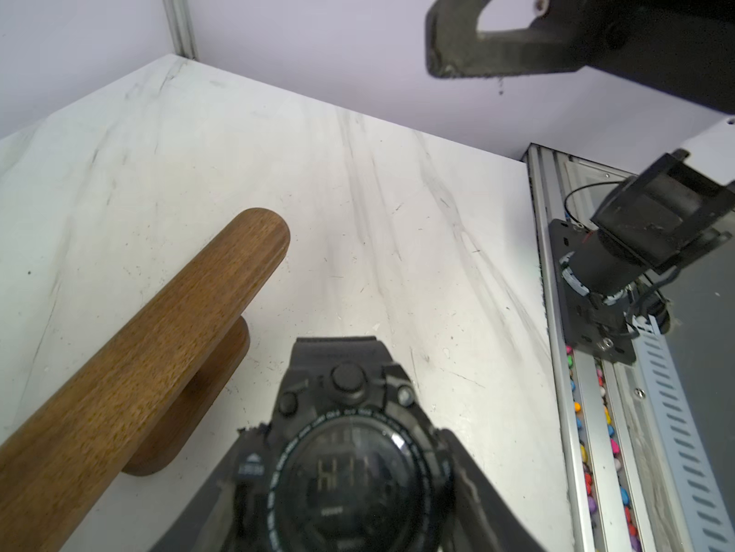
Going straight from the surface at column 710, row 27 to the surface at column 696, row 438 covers 379 millimetres.
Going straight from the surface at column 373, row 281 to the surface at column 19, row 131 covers 506 millimetres.
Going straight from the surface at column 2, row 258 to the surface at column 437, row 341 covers 438 millimetres.
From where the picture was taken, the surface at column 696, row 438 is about 320 millimetres away.
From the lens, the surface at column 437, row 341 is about 324 millimetres away.
